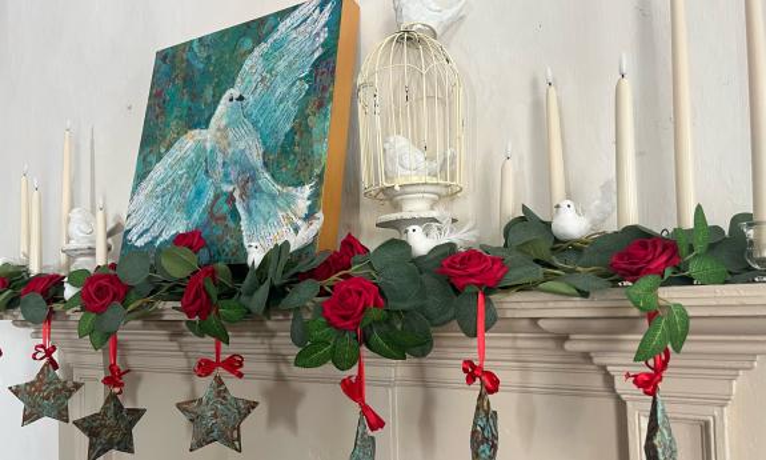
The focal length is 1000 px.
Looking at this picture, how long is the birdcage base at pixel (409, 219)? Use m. 0.092 meters
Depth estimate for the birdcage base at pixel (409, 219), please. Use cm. 115.7 centimeters
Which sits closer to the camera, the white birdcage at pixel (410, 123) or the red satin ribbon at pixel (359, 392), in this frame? the red satin ribbon
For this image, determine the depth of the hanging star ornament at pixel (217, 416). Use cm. 122.6 centimeters
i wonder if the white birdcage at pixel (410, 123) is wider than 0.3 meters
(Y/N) N
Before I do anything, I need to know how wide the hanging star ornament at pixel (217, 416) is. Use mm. 92 millimeters
